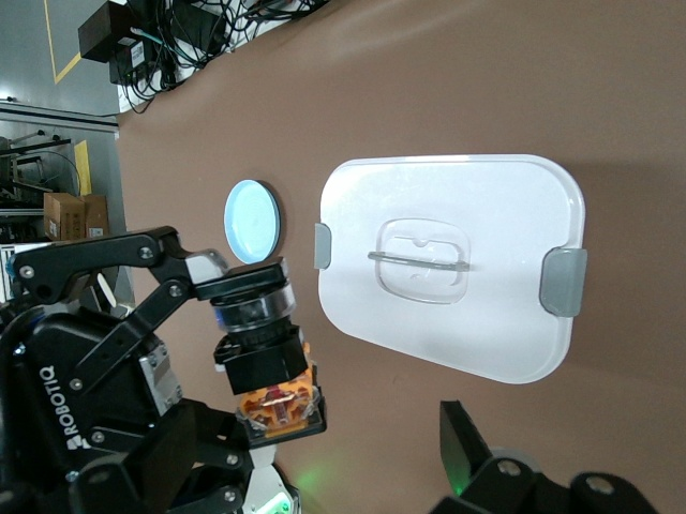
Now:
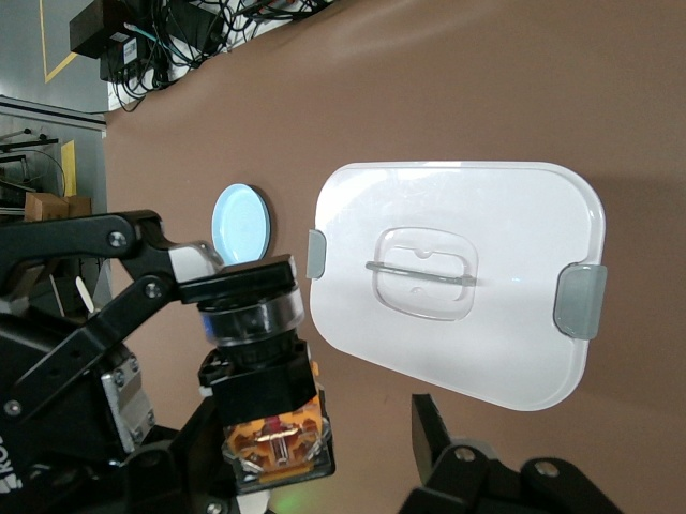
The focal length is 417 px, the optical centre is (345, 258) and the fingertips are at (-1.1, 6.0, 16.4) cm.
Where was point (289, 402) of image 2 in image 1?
[285, 374]
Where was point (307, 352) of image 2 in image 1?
[299, 335]
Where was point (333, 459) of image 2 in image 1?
[324, 419]
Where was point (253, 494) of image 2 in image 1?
[262, 447]
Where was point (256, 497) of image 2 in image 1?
[264, 450]
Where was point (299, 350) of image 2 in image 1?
[293, 333]
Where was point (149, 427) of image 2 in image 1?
[178, 399]
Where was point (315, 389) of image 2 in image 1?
[307, 364]
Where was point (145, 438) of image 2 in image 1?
[175, 406]
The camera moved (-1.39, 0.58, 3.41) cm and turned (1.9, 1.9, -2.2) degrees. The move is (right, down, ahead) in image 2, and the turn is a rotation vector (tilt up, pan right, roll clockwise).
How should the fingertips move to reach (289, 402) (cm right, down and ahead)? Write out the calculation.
In image 1: (285, 374)
Lens distortion: small
Corrected for the turn = (285, 374) rotated by (-1.9, -1.9, 2.2) degrees = (265, 387)
Disparity in x = 265 − 289 = -24 px
Pixels from centre = 265 − 345 = -80 px
Depth = (focal length × move right − pixels from centre × move ahead) / disparity = (417 × (-1.39) − (-80) × 3.41) / (-24) = (-579.63 − (-272.8)) / (-24) = -306.83 / (-24) = 12.8 cm
Right of the camera = (x − centre x) × depth / focal length = (289 − 345) × 12.8 / 417 = -1.7 cm
Down from the camera = (y − centre y) × depth / focal length = (402 − 258) × 12.8 / 417 = 4.4 cm
Offset = (right, down, depth) − fingertips = (-1.7, 4.4, 12.8) − (-1.1, 6.0, 16.4) = (-0.6, -1.6, -3.6) cm
If I closed now, would that point be between the fingertips? no
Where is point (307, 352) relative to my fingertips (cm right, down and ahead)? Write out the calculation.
In image 1: (299, 335)
Lens distortion: small
Corrected for the turn = (299, 335) rotated by (-1.9, -1.9, 2.2) degrees = (281, 348)
Disparity in x = 281 − 307 = -26 px
Pixels from centre = 281 − 345 = -64 px
Depth = (focal length × move right − pixels from centre × move ahead) / disparity = (417 × (-1.39) − (-64) × 3.41) / (-26) = (-579.63 − (-218.24)) / (-26) = -361.39 / (-26) = 13.9 cm
Right of the camera = (x − centre x) × depth / focal length = (307 − 345) × 13.9 / 417 = -1.3 cm
Down from the camera = (y − centre y) × depth / focal length = (352 − 258) × 13.9 / 417 = 3.1 cm
Offset = (right, down, depth) − fingertips = (-1.3, 3.1, 13.9) − (-1.1, 6.0, 16.4) = (-0.2, -2.9, -2.5) cm
If I closed now, would that point be between the fingertips? no
